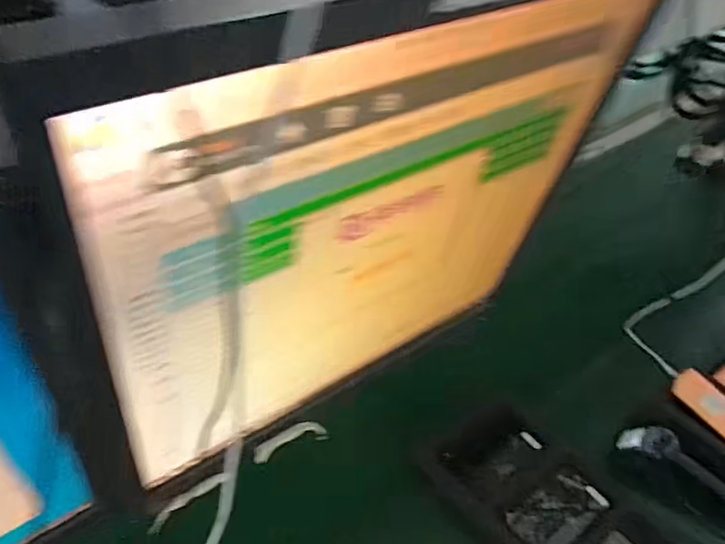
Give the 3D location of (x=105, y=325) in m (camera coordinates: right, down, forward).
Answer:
(-0.112, 0.023, 0.216)

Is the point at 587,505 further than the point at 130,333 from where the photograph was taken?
Yes

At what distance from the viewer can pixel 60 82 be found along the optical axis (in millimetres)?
143

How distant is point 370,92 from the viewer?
0.793 feet

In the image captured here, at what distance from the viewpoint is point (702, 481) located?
931mm

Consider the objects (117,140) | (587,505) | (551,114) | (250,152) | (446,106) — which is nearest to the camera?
(117,140)

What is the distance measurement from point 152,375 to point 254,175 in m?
0.120

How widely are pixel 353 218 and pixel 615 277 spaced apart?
0.837 meters

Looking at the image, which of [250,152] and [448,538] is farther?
[448,538]

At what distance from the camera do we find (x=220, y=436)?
336 millimetres

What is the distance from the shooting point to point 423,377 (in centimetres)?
91.0

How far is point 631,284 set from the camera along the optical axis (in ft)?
3.284

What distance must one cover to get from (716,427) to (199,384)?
3.279ft

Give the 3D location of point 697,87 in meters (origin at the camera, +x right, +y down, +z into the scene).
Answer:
(0.419, -0.235, 0.810)

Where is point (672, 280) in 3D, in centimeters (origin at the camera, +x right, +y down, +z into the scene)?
(47.8, 1.7, 96.8)

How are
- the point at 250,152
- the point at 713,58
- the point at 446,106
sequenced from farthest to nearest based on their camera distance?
the point at 713,58 → the point at 446,106 → the point at 250,152

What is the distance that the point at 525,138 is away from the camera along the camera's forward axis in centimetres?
35.9

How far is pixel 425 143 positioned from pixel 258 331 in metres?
0.133

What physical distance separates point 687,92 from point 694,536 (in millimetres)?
635

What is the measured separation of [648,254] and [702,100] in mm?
265

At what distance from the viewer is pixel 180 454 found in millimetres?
322

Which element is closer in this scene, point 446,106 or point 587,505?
point 446,106

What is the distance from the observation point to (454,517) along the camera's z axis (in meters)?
0.823
